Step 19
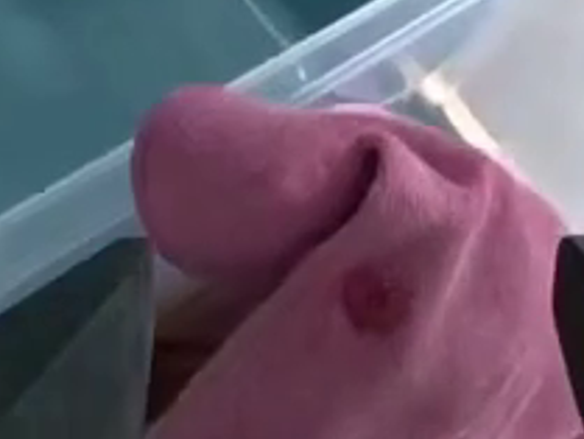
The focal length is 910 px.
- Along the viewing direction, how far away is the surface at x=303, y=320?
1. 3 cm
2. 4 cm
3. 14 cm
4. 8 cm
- 3. 14 cm
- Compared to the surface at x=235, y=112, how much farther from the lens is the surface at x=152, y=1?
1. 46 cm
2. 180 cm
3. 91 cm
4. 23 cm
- 4. 23 cm
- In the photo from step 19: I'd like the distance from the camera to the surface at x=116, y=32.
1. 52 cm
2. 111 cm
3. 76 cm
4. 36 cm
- 4. 36 cm
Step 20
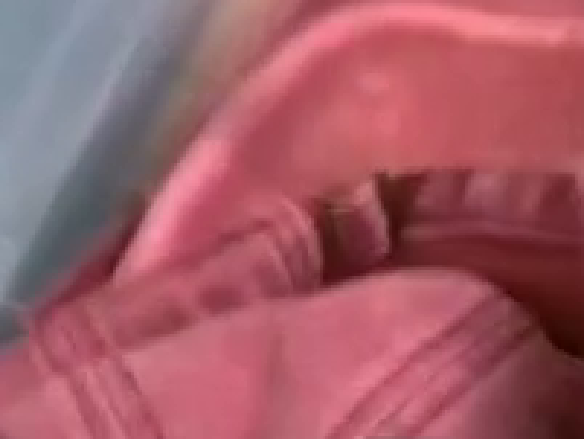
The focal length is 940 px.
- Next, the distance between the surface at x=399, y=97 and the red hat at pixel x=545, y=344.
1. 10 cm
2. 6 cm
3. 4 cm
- 1. 10 cm
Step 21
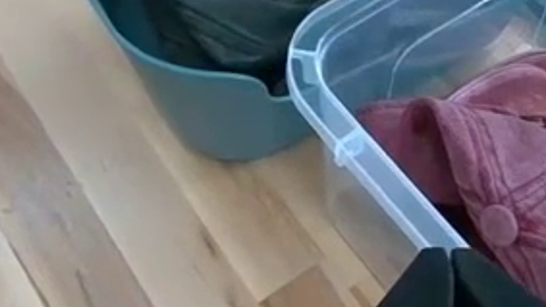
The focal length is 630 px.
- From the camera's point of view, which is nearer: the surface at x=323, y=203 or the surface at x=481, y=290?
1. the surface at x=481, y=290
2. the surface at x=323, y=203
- 1. the surface at x=481, y=290
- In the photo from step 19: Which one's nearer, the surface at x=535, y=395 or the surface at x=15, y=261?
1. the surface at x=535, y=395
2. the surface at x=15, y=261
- 1. the surface at x=535, y=395
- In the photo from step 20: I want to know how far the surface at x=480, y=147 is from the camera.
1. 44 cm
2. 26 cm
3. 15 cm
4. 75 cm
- 2. 26 cm
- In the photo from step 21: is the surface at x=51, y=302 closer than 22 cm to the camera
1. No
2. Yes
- 1. No
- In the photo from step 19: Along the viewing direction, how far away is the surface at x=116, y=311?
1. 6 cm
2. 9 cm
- 2. 9 cm
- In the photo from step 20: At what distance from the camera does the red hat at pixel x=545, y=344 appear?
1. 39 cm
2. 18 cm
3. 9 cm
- 2. 18 cm
